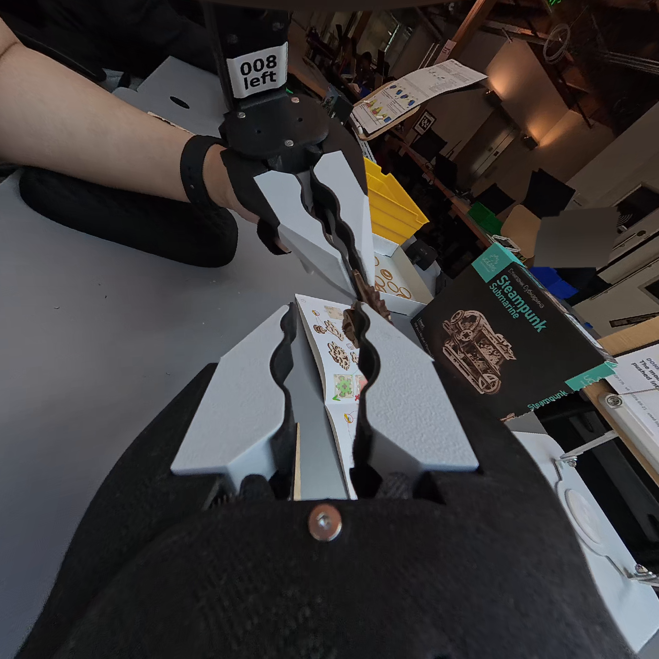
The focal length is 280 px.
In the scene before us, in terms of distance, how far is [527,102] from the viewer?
15.723ft

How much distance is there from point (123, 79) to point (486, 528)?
122.9cm

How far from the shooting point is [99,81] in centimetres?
73.8

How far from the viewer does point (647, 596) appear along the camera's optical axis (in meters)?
0.35

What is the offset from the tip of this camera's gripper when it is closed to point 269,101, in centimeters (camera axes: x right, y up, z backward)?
(-4.1, 14.8, -4.3)

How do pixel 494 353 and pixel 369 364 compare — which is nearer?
pixel 369 364

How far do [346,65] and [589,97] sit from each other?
3938 mm

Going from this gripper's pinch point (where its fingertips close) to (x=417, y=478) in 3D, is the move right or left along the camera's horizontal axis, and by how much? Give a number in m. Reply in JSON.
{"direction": "right", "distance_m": 0.022}

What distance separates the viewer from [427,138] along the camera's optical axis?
4.32m

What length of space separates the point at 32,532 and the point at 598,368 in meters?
0.43

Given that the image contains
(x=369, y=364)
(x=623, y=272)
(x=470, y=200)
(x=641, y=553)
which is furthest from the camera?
(x=623, y=272)

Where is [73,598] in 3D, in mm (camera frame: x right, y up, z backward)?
(-41, -43, -45)

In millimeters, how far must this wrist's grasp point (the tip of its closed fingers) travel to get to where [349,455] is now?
161

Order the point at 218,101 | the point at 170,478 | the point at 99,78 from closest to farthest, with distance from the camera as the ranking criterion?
the point at 170,478
the point at 218,101
the point at 99,78

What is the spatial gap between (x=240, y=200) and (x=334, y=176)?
0.06 m

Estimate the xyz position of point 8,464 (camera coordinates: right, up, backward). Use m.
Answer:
(-0.167, -0.070, -0.143)

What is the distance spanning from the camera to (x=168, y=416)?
7.5 cm

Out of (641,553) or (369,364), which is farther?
(641,553)

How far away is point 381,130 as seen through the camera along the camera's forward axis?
3.301 ft

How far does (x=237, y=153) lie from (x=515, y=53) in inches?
275.48

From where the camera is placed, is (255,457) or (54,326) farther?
(54,326)

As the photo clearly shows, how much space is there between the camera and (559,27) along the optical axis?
403.2 cm

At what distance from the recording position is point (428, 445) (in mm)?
68

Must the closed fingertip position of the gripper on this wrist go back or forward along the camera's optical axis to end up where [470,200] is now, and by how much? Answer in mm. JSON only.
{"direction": "forward", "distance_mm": 2404}

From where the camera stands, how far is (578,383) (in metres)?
0.28

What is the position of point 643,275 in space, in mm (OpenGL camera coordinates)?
(3807, 655, -3349)

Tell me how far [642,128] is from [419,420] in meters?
6.03
